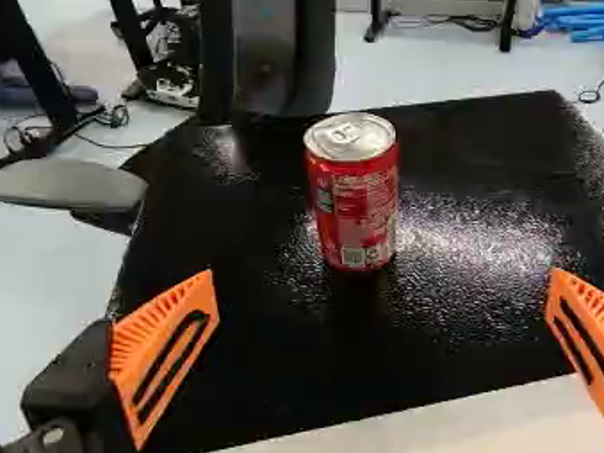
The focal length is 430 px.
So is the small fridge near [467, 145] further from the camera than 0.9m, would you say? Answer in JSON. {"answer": false}
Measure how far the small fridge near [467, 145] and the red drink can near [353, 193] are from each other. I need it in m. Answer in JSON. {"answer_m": 0.219}
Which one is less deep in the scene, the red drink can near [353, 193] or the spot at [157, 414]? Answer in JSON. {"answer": "spot at [157, 414]"}
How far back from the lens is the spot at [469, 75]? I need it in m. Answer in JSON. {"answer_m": 2.292}
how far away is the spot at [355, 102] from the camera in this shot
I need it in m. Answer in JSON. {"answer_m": 2.186}
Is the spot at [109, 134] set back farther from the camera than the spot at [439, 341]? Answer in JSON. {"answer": true}
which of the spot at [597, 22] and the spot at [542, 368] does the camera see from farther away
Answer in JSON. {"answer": "spot at [597, 22]"}
